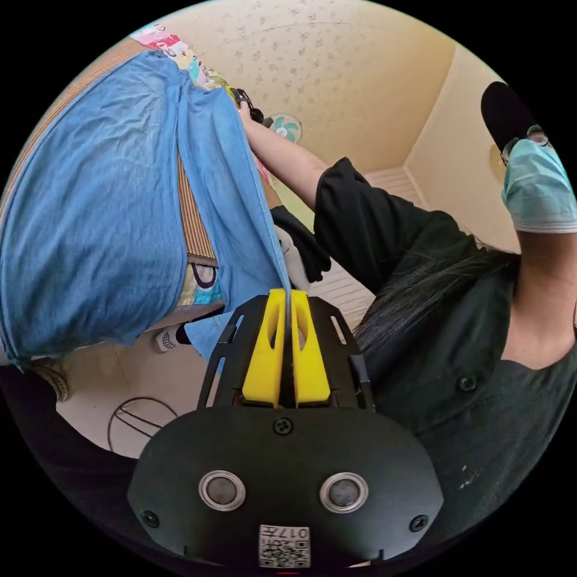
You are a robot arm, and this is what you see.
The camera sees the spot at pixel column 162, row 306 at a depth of 198 mm.
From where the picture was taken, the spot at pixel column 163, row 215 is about 182 mm away.
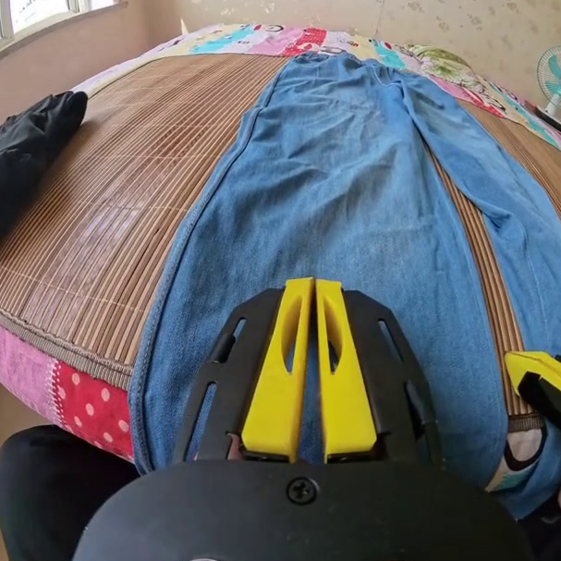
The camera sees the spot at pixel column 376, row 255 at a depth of 187 mm.
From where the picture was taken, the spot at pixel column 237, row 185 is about 229 mm away.
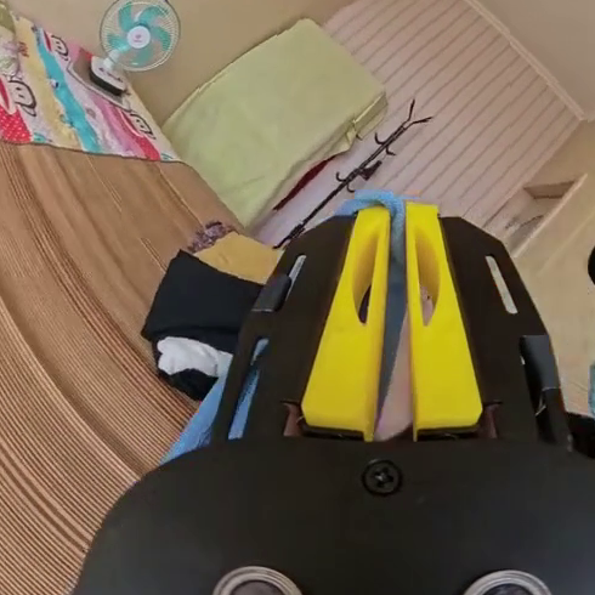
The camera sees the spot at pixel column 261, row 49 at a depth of 1915 mm.
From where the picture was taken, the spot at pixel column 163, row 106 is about 1866 mm away.
